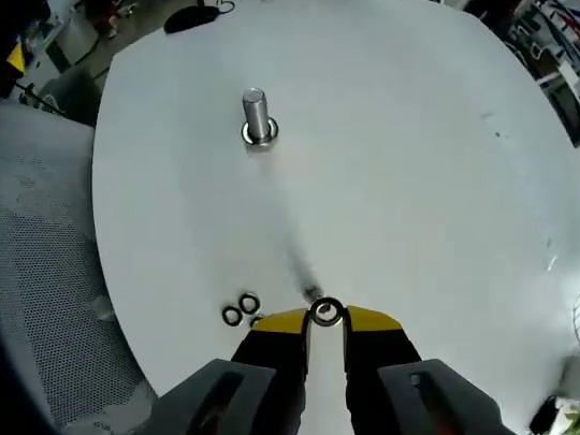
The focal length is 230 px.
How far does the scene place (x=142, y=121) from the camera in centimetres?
22.3

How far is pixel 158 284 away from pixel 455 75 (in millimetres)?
514

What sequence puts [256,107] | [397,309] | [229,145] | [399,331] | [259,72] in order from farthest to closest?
[259,72] > [229,145] > [397,309] > [256,107] > [399,331]

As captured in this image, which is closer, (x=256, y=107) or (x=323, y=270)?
(x=256, y=107)

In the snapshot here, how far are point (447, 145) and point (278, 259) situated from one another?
23.8 cm

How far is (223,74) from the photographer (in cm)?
23.7

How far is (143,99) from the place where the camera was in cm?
23.2

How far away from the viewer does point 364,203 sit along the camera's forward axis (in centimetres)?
20.3

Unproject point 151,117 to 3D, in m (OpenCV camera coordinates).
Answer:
(-0.175, -0.119, 0.224)

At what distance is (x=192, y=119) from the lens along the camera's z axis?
0.222 m

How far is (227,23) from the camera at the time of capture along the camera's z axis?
0.883 ft

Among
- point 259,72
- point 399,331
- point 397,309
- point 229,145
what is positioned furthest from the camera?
point 259,72

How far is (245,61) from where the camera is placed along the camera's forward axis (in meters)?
0.243

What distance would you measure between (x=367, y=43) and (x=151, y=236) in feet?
1.265

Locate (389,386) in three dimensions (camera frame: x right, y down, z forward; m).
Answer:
(0.027, 0.050, 0.048)

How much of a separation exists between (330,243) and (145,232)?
181mm

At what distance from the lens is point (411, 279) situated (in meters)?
0.189

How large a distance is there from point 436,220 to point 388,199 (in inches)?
2.39

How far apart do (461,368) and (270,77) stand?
420mm

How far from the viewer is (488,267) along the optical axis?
19.0 centimetres

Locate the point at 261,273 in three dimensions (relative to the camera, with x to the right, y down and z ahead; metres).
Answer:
(-0.025, 0.048, 0.190)

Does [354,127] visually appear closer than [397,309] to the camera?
No

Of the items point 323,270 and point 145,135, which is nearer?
point 323,270
